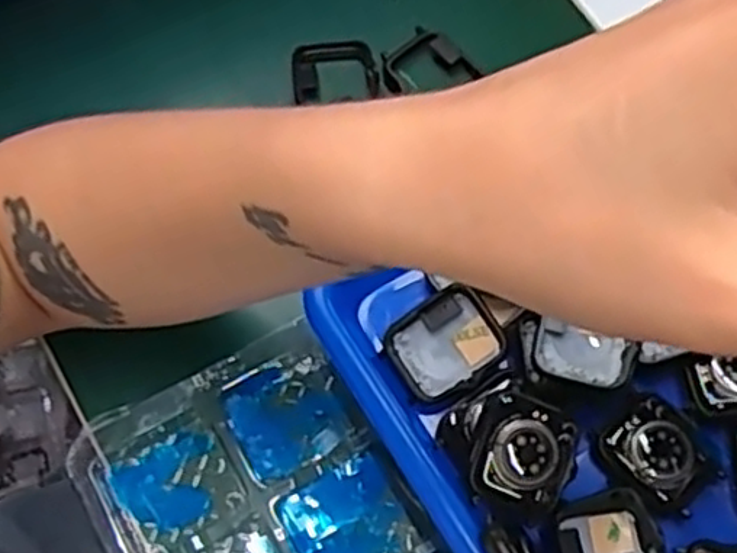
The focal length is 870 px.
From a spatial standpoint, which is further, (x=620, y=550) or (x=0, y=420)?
(x=0, y=420)

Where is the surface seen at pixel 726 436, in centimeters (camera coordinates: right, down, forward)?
(13.9, 6.2, 32.7)

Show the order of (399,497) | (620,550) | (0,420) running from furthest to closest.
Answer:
(0,420), (399,497), (620,550)

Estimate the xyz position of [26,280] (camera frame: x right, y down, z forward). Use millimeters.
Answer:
(-114, 3, 300)

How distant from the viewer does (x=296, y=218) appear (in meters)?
0.199

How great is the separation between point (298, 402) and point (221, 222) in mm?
150

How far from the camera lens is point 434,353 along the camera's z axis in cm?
34.5

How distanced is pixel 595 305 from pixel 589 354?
0.175 metres

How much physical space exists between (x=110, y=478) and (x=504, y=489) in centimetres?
15.4

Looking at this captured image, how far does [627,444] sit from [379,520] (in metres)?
0.101

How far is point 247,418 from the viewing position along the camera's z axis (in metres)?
0.357

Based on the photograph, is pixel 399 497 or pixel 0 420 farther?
pixel 0 420

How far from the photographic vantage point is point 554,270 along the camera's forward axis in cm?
15.5

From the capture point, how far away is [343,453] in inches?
13.53

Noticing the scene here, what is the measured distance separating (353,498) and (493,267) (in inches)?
7.83

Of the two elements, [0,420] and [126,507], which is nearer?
[126,507]

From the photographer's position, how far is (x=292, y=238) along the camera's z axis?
20.6 cm

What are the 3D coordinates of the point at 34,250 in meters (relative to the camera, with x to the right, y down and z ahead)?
(-0.106, -0.007, 0.288)

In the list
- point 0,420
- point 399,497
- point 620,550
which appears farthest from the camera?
point 0,420

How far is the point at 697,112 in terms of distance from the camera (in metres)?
0.143

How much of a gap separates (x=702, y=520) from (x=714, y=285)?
202 mm

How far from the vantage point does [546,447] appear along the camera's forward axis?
30.7cm

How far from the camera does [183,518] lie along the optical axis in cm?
33.8
